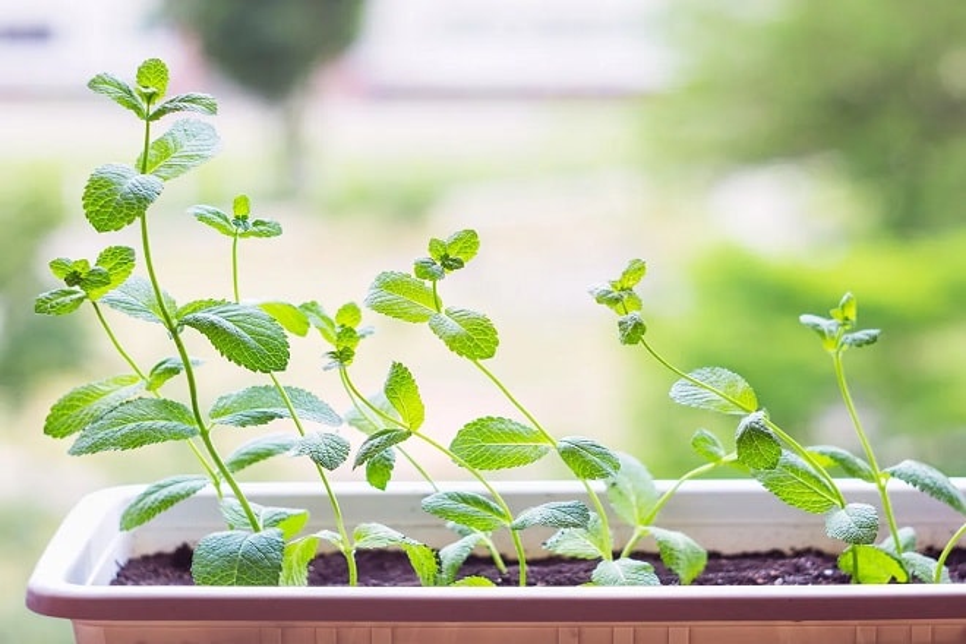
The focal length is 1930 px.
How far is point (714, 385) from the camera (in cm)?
82.0
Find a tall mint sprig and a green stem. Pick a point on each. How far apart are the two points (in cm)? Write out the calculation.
Tall mint sprig: at (150, 300), depth ≈ 79.3 cm
Green stem: at (186, 357), depth ≈ 77.3 cm
Gap across the image ≈ 2.9 cm
Depth gap = 79.3 - 77.3 = 2.0 cm
Distance = √(gap across the image² + depth gap²) = √(2.9² + 2.0²) = 3.5 cm
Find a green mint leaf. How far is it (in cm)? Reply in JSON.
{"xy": [136, 426], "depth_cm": 77.9}
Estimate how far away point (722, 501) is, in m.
0.887
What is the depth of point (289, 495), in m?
0.886
